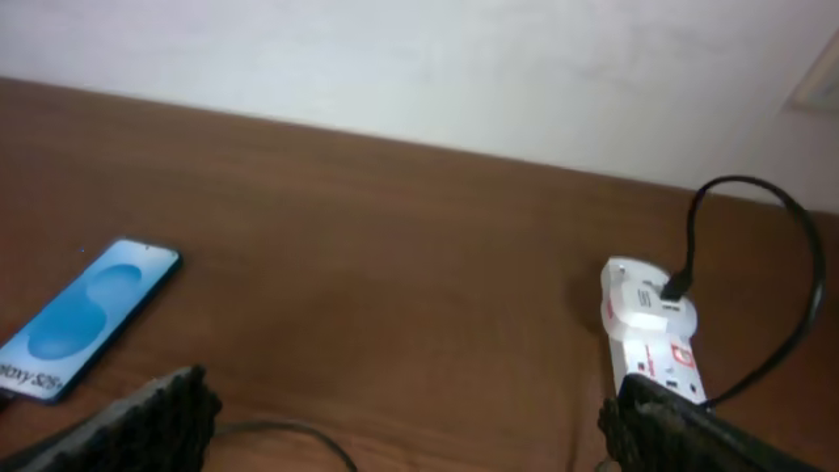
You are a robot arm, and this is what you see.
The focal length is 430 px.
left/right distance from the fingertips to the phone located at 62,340 Left 290 mm.
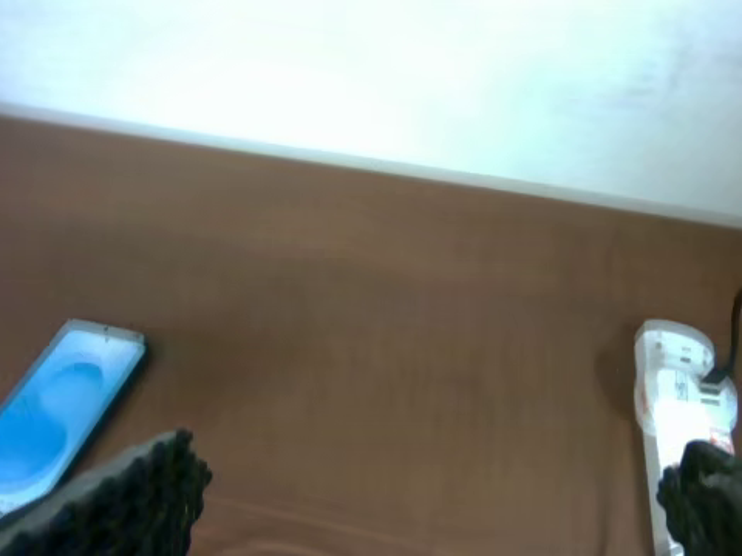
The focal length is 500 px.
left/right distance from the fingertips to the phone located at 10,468 Left 303 mm.
